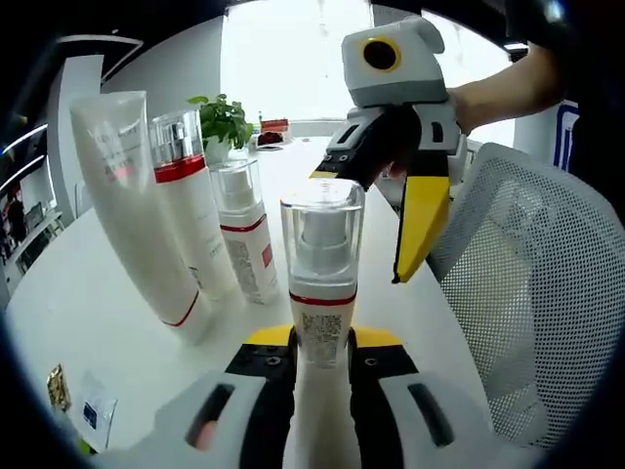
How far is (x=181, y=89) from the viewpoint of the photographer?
1667mm

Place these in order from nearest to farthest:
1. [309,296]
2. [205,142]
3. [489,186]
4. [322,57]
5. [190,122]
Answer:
[309,296], [190,122], [489,186], [205,142], [322,57]

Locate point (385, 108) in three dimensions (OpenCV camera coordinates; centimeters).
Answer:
(5.4, -9.9, 13.6)

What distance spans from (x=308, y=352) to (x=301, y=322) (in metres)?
0.03

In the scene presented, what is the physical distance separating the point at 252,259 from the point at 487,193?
24.4 centimetres

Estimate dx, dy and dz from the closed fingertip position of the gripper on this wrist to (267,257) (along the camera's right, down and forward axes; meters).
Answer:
(-0.035, -0.033, 0.026)

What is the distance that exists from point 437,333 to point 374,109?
0.19 meters

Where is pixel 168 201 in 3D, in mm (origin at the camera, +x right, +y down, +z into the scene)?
(-103, -22, 115)

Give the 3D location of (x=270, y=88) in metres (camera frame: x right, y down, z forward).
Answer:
(-0.533, -1.649, 1.882)

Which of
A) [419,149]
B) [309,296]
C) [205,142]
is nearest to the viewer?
[309,296]

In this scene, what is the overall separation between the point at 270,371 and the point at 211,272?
0.388ft

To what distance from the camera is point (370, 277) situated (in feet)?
0.67

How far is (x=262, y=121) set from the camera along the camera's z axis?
1.41 metres

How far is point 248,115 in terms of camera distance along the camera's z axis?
6.696ft

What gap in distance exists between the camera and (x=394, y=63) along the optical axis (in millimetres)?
99

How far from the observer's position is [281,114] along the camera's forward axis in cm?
206.9

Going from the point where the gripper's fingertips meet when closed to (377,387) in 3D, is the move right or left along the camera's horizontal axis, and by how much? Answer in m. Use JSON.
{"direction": "right", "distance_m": 0.023}

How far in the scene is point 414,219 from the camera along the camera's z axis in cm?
7.7

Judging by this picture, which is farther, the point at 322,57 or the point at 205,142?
the point at 322,57

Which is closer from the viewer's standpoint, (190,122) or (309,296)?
(309,296)

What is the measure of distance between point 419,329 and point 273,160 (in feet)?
2.43

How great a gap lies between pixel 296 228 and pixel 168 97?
3035mm

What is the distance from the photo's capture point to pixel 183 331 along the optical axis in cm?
12.0

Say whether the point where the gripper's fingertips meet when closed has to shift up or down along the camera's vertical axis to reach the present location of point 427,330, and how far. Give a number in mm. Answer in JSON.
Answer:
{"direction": "down", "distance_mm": 32}

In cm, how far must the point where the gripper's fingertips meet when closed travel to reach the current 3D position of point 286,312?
5.5

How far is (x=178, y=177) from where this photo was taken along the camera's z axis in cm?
11.5

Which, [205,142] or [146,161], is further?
[205,142]
